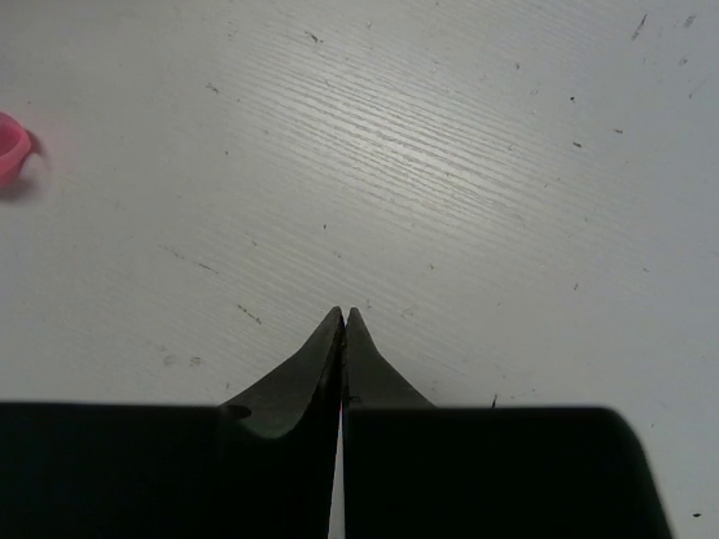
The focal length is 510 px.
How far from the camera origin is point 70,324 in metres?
0.29

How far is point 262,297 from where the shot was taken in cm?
27.7

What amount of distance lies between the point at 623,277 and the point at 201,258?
22.5cm

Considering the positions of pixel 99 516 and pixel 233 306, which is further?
pixel 233 306

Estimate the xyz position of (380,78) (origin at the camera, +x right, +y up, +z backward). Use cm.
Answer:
(1.1, 10.2, -26.9)

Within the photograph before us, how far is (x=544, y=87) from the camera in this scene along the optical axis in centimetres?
26.1

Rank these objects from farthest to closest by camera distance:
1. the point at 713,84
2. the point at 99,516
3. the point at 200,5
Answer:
the point at 200,5 > the point at 713,84 > the point at 99,516

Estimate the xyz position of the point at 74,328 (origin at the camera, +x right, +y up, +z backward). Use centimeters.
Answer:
(-16.2, -3.3, -28.8)

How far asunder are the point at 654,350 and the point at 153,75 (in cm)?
30.7

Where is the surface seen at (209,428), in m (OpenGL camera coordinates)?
(-0.010, -0.010, -0.034)

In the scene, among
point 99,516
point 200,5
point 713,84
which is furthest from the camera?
point 200,5

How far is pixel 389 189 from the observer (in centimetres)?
27.0

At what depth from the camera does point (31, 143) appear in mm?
288

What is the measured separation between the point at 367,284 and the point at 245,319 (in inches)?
2.74

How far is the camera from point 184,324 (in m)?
0.28

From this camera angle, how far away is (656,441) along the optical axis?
0.26 m

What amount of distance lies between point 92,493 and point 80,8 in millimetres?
333

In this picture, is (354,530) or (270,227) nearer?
(354,530)

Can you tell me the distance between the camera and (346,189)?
10.71 inches

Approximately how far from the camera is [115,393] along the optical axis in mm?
286

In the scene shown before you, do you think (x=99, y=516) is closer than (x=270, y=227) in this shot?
Yes

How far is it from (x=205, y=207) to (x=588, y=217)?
0.672ft

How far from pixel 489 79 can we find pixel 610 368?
0.16 m
